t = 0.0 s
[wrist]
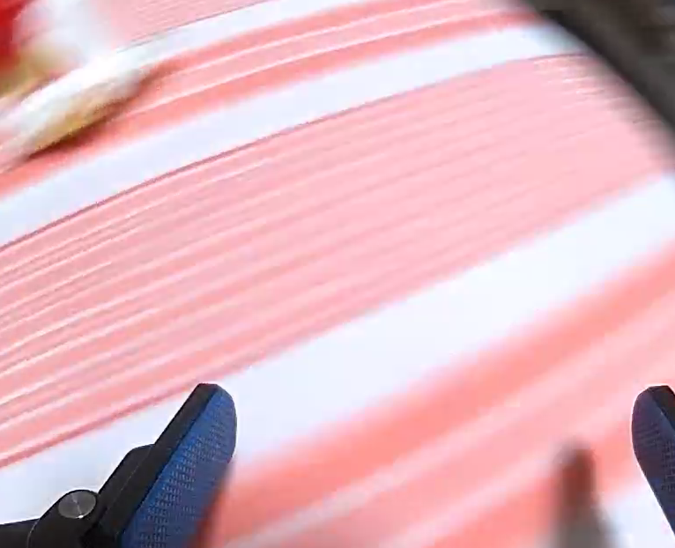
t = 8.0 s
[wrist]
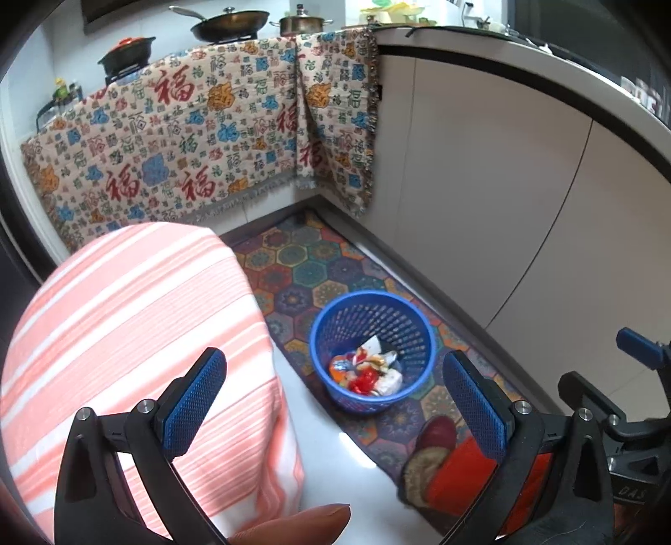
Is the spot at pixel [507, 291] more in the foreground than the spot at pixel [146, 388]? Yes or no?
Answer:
No
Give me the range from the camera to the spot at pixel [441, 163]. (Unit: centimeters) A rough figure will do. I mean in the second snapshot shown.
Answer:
The spot at pixel [441, 163] is at a depth of 57 cm.
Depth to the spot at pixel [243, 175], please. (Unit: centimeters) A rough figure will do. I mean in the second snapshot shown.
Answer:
Looking through the camera, the spot at pixel [243, 175] is about 83 cm away.
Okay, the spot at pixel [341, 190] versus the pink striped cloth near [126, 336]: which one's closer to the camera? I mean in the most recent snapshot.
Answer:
In the depth comparison of the spot at pixel [341, 190] and the pink striped cloth near [126, 336], the closer one is the pink striped cloth near [126, 336].
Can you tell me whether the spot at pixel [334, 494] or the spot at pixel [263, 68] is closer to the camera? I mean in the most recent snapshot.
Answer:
Between the spot at pixel [263, 68] and the spot at pixel [334, 494], the nearer to the camera turns out to be the spot at pixel [334, 494].
